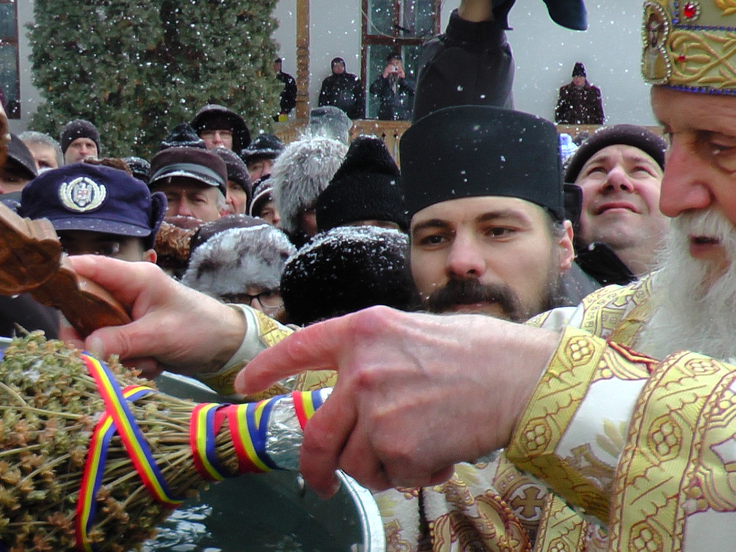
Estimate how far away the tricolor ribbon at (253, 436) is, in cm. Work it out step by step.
Opposite edges: (251, 402), (251, 472)
True span ≈ 4.3 cm
Span in pixels = 472 - 402 = 70 px
Focal length ≈ 1350 px
Distance from the camera = focal length * true span / span in pixels = 1350 * 4.3 / 70 = 82.9 cm
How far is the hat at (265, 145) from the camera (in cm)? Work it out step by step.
Opposite edges: (242, 149), (283, 149)
True span ≈ 19.1 cm
Span in pixels = 283 - 242 = 41 px
Distance from the camera = focal length * true span / span in pixels = 1350 * 19.1 / 41 = 628.9 cm
